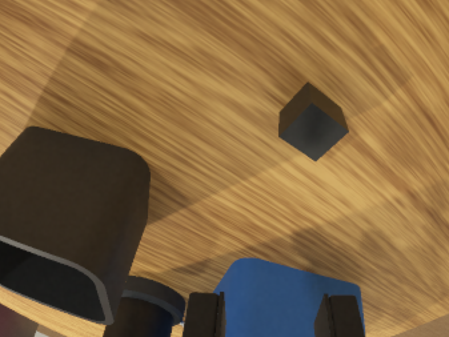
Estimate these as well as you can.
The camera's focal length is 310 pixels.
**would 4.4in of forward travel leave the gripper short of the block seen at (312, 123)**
no

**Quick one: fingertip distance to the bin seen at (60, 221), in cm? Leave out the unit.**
10.8

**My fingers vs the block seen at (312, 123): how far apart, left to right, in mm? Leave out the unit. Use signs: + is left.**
-17

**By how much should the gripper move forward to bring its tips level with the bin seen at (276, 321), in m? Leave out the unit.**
0.049

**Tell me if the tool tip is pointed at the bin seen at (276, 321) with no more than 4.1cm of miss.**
no

